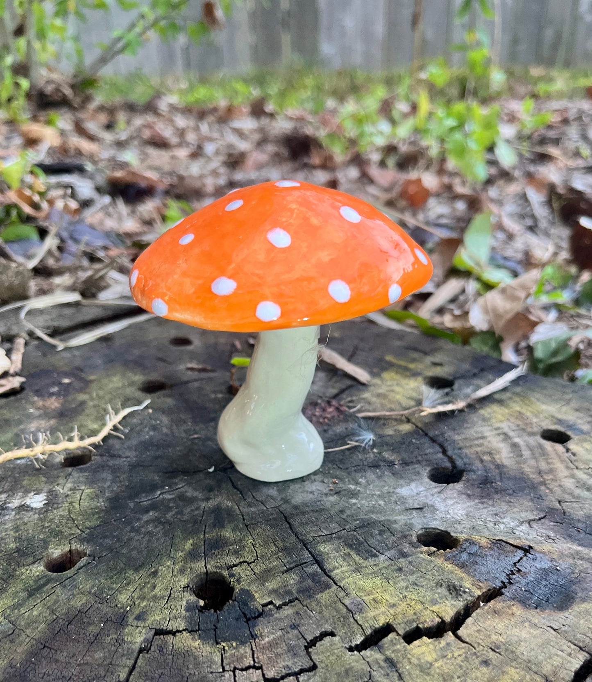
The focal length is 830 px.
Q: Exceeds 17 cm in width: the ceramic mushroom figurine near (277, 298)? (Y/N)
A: N.
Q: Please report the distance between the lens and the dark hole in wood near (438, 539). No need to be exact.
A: 25 cm.
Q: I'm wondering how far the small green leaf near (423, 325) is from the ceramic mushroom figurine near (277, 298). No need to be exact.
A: 15 cm.
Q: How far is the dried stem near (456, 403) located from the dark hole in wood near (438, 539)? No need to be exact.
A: 7 cm.
